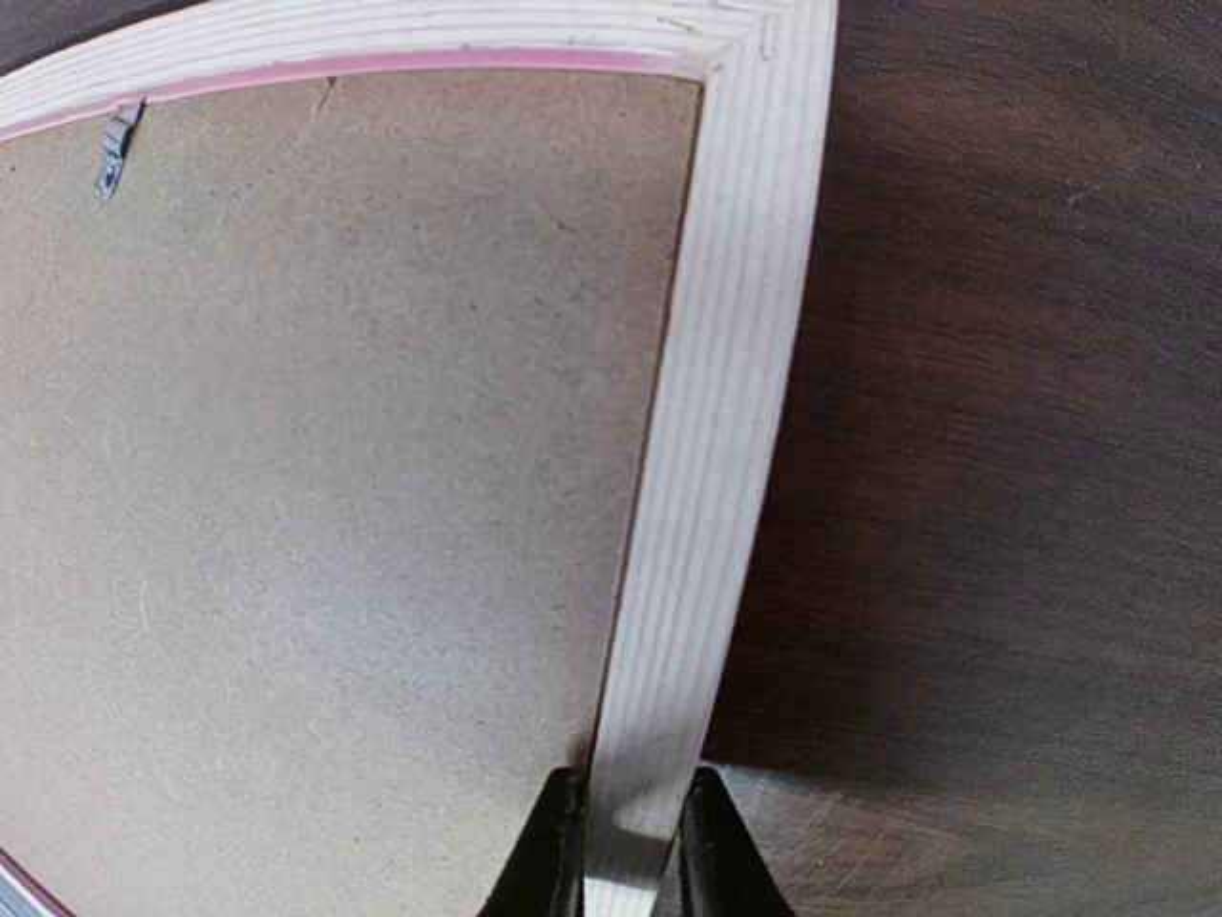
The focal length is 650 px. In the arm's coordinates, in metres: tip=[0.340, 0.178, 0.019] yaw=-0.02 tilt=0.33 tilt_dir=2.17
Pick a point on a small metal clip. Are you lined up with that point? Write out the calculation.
Small metal clip: pixel (121, 128)
Spot straight below the gripper: (630, 801)
Error right in the image: about -0.096 m
Error up in the image: about 0.119 m
Image right, in the arm's axes = (cos(yaw), sin(yaw)) = (cos(-0.02), sin(-0.02)) = (1.000, -0.020)
Image up, in the arm's axes = (-sin(yaw), cos(yaw)) = (0.020, 1.000)
Move = error right * image right + error up * image up = -0.096 * (1.000, -0.020) + 0.119 * (0.020, 1.000) = (-0.094, 0.121) m
Goal = tip + move = (0.340, 0.178) + (-0.094, 0.121) = (0.246, 0.299) m
Length of the move = sqrt((-0.094)^2 + 0.121^2) = 0.153 m
Lined up (within 0.02 m)? 0.153 >= 0.02, so no
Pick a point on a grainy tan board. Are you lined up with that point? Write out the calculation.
Grainy tan board: pixel (329, 377)
Spot straight below the gripper: (630, 801)
Error right in the image: about -0.044 m
Error up in the image: about 0.066 m
Image right, in the arm's axes = (cos(yaw), sin(yaw)) = (cos(-0.02), sin(-0.02)) = (1.000, -0.020)
Image up, in the arm's axes = (-sin(yaw), cos(yaw)) = (0.020, 1.000)
Move = error right * image right + error up * image up = -0.044 * (1.000, -0.020) + 0.066 * (0.020, 1.000) = (-0.043, 0.067) m
Goal = tip + move = (0.340, 0.178) + (-0.043, 0.067) = (0.297, 0.245) m
Length of the move = sqrt((-0.043)^2 + 0.067^2) = 0.080 m
Lined up (within 0.02 m)? 0.080 >= 0.02, so no
